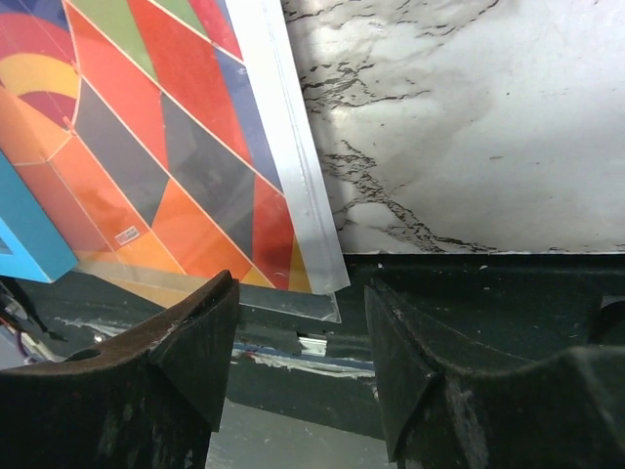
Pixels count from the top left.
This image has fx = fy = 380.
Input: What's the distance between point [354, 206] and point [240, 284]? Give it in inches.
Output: About 3.1 inches.
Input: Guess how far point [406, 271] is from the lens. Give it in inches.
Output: About 5.6 inches.
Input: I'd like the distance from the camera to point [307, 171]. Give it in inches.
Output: About 5.1 inches.
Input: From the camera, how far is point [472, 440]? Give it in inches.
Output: About 2.2 inches.
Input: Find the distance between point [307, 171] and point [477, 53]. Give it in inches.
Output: About 2.4 inches.
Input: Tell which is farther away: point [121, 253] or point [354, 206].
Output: Point [121, 253].
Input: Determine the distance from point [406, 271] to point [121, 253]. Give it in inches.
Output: About 6.4 inches.
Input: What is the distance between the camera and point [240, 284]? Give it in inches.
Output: About 7.3 inches.
